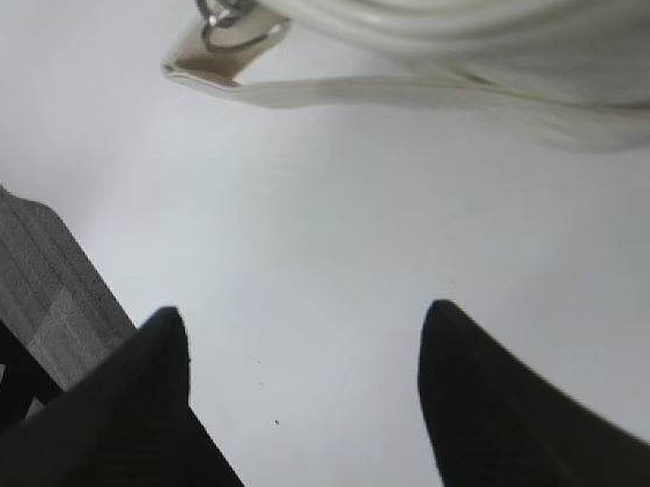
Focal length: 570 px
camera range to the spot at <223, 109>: 10.7 in
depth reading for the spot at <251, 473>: 9.6 in
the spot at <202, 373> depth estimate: 10.5 in
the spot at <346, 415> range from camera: 8.9 in
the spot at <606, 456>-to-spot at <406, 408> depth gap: 5.8 in
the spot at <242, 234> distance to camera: 10.3 in
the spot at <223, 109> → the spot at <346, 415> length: 6.0 in
